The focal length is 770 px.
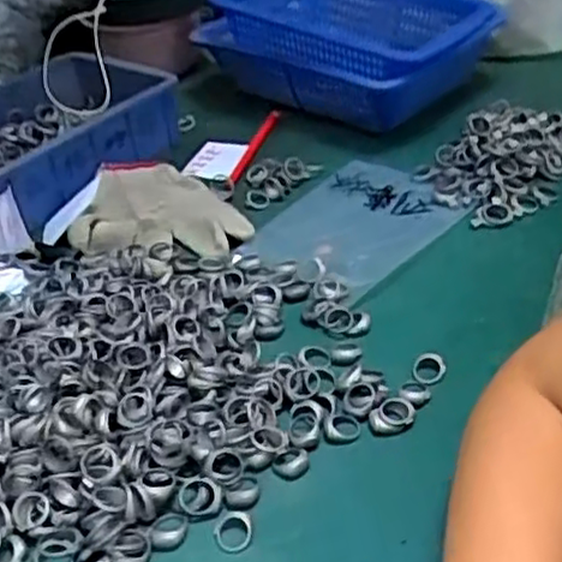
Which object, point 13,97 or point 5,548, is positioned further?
point 13,97

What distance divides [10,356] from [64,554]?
169mm

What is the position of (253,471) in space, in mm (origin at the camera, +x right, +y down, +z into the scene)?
(-17, 116, 467)

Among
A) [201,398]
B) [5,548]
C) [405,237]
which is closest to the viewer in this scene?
[5,548]

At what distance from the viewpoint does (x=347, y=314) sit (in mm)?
575

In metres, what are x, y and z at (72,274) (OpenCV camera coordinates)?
(-0.174, -0.005, 0.659)

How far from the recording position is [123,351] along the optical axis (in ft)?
1.818

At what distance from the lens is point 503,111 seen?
30.44 inches

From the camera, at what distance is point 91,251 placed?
2.243ft

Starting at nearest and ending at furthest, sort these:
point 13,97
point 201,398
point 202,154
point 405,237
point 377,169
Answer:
point 201,398 < point 405,237 < point 377,169 < point 202,154 < point 13,97

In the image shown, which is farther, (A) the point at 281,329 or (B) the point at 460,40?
(B) the point at 460,40

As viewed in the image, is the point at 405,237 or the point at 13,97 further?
the point at 13,97

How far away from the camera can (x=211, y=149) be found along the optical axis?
84.0cm

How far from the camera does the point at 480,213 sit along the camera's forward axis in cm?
66.5

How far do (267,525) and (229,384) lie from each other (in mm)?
115

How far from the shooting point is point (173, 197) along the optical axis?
2.527ft

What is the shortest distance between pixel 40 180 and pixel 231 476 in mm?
408

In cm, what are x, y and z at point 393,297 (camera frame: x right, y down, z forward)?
(8.6, 1.2, 59.1)

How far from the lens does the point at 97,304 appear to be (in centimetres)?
60.1

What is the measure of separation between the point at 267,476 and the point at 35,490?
13.6 centimetres

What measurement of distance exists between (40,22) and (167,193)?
2.209 ft

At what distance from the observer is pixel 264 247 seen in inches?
26.21

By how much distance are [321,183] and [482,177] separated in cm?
15.4
